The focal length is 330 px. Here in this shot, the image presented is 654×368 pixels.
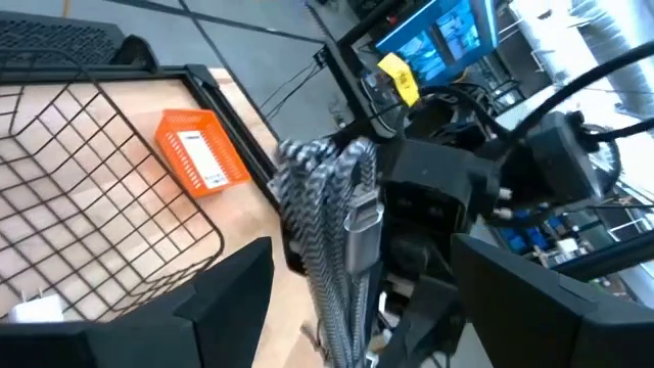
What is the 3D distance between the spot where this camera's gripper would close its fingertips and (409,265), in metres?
0.105

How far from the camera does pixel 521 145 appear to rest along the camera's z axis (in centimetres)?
21.5

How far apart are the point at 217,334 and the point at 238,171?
55.7cm

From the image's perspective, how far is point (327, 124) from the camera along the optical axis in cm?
352.4

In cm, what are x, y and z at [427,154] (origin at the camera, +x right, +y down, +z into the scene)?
(5.5, -1.8, 18.5)

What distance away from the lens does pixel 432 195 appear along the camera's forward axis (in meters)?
0.178

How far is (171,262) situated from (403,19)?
1.076m

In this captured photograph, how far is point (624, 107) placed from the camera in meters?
3.983

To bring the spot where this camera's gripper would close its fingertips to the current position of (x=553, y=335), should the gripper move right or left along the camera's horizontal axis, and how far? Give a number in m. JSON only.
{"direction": "right", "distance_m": 0.034}

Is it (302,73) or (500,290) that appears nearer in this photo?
(500,290)

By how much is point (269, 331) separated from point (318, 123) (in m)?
2.945

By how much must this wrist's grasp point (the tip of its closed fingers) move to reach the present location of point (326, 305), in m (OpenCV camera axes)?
(-0.012, 0.032, 0.034)

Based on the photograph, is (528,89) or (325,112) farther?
(528,89)

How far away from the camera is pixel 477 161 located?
0.597 ft

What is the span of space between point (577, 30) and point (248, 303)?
5.511 m

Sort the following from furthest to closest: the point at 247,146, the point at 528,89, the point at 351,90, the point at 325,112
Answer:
the point at 528,89
the point at 325,112
the point at 351,90
the point at 247,146

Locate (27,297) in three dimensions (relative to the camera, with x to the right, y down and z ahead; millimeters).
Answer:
(-300, 109, 325)

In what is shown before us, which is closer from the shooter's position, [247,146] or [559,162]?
[559,162]

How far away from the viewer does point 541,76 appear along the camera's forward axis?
14.581 feet

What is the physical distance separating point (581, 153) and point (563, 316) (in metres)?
0.187

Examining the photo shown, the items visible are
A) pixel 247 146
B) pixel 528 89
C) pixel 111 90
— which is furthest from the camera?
pixel 528 89

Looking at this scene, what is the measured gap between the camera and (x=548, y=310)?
0.065 metres

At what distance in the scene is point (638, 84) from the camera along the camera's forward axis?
378.9cm

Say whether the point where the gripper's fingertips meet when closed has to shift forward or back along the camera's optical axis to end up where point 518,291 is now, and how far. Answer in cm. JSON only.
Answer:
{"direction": "back", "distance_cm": 3.6}

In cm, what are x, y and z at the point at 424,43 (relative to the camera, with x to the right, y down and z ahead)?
(37.3, -56.7, 129.3)

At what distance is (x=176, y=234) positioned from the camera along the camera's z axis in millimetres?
494

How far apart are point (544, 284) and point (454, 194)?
0.349 ft
